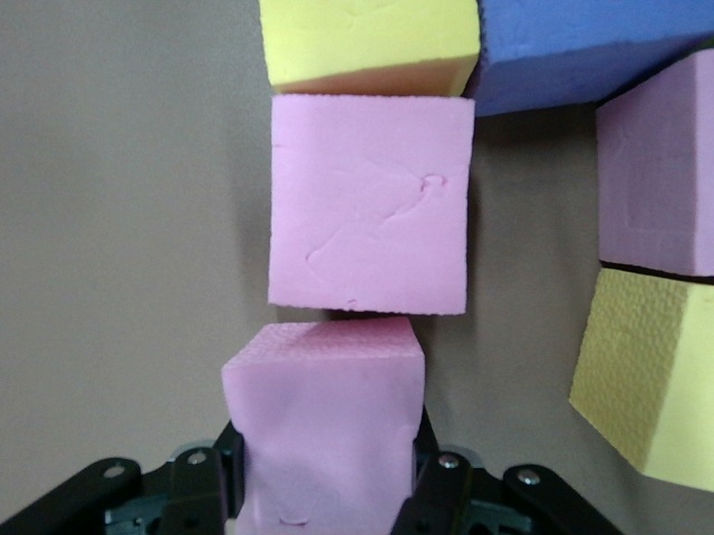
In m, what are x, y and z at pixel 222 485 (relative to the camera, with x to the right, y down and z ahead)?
(-0.034, 0.053, 0.106)

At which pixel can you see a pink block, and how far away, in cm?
(327, 418), 12.5 cm

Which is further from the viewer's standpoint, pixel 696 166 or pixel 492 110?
pixel 492 110

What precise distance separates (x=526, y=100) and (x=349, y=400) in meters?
0.13

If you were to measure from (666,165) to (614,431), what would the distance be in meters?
0.09

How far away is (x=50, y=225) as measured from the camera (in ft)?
0.65

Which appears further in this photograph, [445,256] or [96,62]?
[96,62]

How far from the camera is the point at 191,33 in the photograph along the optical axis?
0.18 metres

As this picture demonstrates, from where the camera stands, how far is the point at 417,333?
7.43 inches

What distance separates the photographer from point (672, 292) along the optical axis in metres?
0.13

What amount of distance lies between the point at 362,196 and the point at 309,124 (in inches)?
1.01

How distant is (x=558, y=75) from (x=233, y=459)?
0.15 metres

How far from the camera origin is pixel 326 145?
124 millimetres

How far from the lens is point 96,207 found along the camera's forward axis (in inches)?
7.74

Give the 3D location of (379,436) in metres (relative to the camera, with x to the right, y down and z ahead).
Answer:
(0.006, 0.048, 0.126)

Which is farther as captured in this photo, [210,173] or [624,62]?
[210,173]

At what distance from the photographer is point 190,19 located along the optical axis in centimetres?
18.5

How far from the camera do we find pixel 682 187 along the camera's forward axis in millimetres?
125
